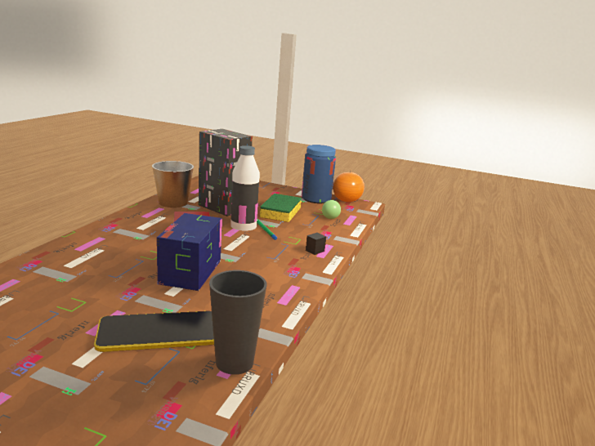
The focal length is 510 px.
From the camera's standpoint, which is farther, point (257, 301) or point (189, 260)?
point (189, 260)

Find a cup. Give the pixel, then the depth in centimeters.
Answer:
(172, 182), 111.0 centimeters

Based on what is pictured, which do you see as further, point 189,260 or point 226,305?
point 189,260

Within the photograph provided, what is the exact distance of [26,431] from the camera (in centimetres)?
50.4

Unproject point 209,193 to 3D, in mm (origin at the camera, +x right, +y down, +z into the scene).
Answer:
(-197, -67, 1135)

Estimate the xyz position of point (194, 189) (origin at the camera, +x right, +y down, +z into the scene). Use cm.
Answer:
(-26.0, -8.3, 127.3)

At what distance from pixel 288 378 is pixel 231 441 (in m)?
1.419

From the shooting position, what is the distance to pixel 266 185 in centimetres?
136.3

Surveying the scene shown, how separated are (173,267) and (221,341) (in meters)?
0.229

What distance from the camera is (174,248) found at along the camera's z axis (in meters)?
0.779

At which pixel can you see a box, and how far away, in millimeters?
[218, 167], 1097 millimeters

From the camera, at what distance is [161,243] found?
779mm

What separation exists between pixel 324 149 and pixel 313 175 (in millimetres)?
68

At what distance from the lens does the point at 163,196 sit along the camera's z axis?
3.703ft

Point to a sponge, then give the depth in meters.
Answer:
(280, 207), 1.119 meters

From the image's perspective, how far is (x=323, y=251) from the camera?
0.981m

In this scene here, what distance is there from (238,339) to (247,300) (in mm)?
55

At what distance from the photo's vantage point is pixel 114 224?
1023mm

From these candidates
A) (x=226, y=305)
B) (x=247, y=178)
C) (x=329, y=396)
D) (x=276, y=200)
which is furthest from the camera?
(x=329, y=396)

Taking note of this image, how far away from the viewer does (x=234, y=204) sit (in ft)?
3.404
